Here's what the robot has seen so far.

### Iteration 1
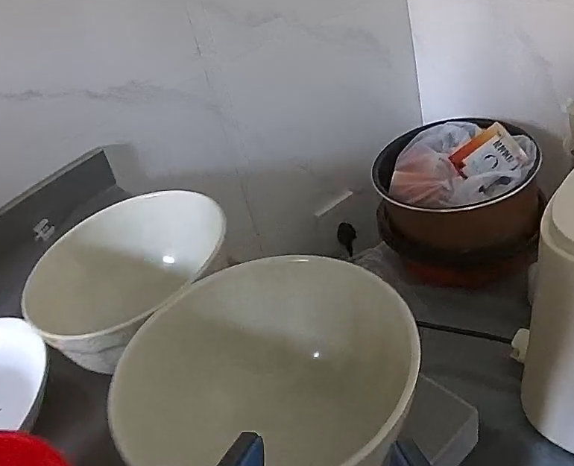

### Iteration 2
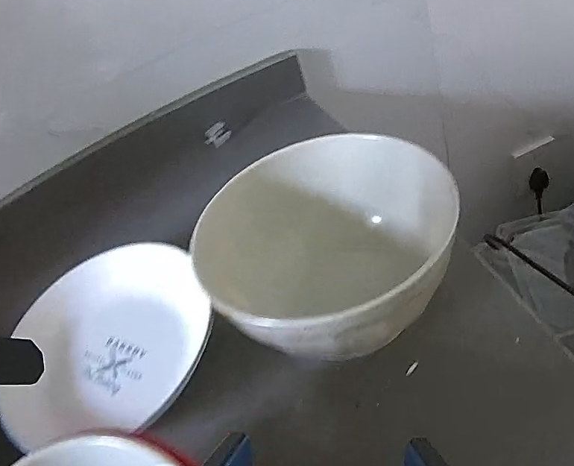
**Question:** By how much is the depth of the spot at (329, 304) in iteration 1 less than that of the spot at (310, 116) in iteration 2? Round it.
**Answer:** 9 inches

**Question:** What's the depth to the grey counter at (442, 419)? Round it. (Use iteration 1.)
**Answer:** 11 inches

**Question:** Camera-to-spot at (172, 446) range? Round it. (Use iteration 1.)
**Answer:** 10 inches

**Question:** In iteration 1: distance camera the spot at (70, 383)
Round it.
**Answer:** 15 inches

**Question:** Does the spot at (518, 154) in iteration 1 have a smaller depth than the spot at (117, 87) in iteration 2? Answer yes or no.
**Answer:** no

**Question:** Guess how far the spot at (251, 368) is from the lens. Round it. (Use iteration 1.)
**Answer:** 12 inches

